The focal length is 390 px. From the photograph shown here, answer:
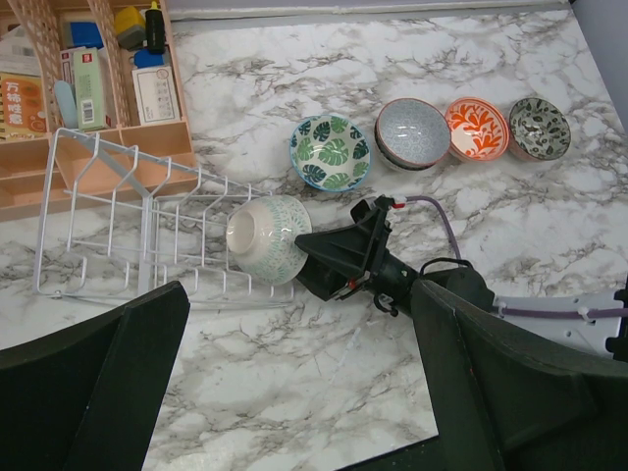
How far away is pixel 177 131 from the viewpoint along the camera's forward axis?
51.3 centimetres

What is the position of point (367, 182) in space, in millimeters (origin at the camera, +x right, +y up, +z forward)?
(81, 95, 624)

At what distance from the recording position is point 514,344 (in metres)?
0.082

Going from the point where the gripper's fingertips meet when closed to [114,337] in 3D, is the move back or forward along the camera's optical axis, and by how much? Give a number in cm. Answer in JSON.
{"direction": "back", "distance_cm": 5.1}

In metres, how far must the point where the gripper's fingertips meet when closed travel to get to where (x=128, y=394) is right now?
0.068

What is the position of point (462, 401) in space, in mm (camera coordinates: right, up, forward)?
(37, -41, 98)

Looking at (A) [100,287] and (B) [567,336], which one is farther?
(A) [100,287]

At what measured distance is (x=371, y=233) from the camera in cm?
46.0

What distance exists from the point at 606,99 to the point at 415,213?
1.678 ft

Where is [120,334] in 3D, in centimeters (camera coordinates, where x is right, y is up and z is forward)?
(-5.2, -2.5, 10.1)

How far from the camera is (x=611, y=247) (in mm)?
684

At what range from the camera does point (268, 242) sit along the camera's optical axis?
0.424 meters

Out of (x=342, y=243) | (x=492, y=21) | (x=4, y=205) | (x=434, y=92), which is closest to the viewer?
(x=342, y=243)

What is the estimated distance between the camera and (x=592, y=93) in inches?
30.19

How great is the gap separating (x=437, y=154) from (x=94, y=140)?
44.8cm

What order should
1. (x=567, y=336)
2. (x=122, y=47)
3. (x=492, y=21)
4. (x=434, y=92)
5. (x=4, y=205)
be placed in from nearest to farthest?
(x=567, y=336)
(x=4, y=205)
(x=122, y=47)
(x=434, y=92)
(x=492, y=21)

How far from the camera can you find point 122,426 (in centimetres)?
10.1

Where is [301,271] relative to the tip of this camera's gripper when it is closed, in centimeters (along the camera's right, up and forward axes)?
(-1.2, -1.9, 31.9)

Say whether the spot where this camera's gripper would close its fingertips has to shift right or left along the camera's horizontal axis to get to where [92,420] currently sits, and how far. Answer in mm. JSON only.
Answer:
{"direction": "left", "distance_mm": 45}

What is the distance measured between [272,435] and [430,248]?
0.361 metres

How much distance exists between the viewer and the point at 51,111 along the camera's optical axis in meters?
0.487

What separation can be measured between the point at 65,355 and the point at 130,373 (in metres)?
0.027

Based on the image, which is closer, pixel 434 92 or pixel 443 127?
pixel 443 127

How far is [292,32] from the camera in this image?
66.7 cm

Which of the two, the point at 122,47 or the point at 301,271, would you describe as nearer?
the point at 301,271

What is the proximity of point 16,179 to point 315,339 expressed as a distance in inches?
17.16

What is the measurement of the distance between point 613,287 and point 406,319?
395 mm
